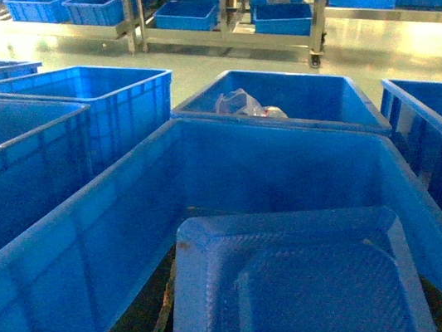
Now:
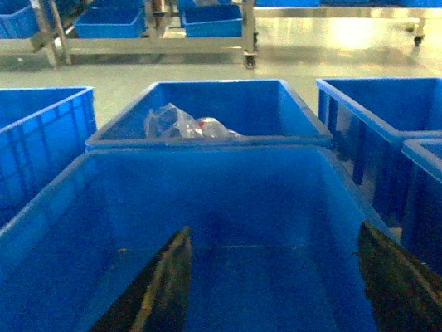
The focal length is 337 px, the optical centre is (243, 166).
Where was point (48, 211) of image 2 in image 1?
[145, 158]
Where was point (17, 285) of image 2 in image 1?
[121, 208]
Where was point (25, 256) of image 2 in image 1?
[128, 187]
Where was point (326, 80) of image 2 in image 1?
[391, 80]
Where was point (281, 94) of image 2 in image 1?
[345, 89]
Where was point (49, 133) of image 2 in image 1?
[134, 105]
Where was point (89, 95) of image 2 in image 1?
[168, 76]
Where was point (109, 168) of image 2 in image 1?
[189, 134]
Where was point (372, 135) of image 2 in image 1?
[433, 133]
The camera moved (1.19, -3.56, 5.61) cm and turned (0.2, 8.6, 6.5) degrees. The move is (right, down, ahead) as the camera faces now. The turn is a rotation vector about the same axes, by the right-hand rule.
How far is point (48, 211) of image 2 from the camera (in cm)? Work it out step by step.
Match in image 1: (145, 158)
Lens distortion: small
Without the rotation = (145, 158) rotated by (-0.2, -8.6, -6.5) degrees = (87, 174)
Disparity in x = 87 - 48 = 39 px
Pixels from centre = 87 - 243 = -156 px
Depth = (focal length * move right - pixels from centre * move ahead) / disparity = (337 * 1.19 - (-156) * 5.61) / 39 = (401.03 - (-875.16)) / 39 = 1276.19 / 39 = 32.7 cm
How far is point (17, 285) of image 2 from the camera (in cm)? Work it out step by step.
Match in image 1: (121, 208)
Lens distortion: small
Without the rotation = (121, 208) rotated by (-0.2, -8.6, -6.5) degrees = (66, 230)
Disparity in y = 230 - 285 = -55 px
Pixels from centre = 230 - 166 = 64 px
Depth = (focal length * move down - pixels from centre * move ahead) / disparity = (337 * (-3.56) - 64 * 5.61) / (-55) = (-1199.72 - 359.04) / (-55) = -1558.76 / (-55) = 28.3 cm
